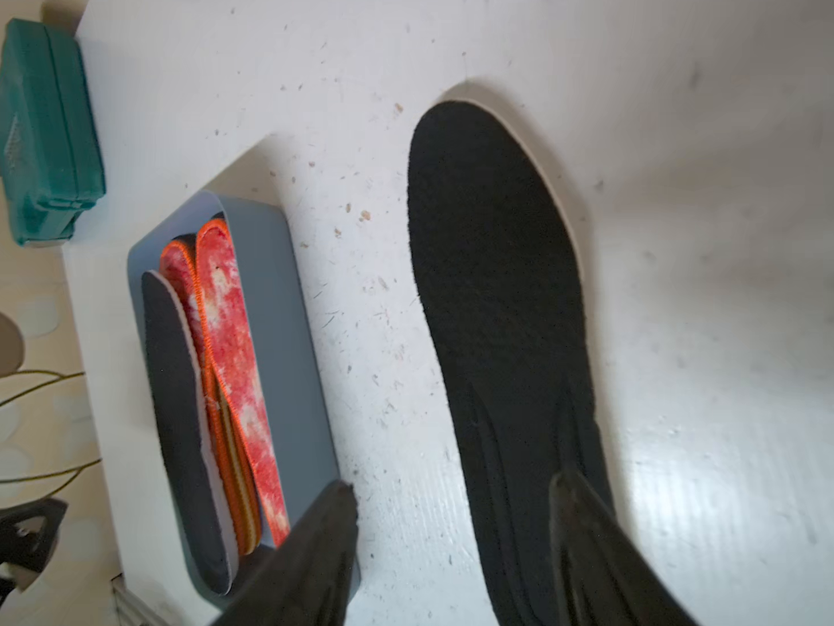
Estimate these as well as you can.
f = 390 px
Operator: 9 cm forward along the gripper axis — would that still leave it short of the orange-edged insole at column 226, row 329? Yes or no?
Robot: Yes.
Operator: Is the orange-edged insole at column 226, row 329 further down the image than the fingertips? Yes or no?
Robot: No.
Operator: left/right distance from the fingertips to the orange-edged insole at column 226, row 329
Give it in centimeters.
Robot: Should be 14.4 cm left.
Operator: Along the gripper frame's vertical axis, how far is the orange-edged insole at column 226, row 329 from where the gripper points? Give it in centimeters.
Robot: You'd move 4.7 cm down.
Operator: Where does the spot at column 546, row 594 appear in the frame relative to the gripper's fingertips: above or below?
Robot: The spot at column 546, row 594 appears below the gripper's fingertips in the frame.
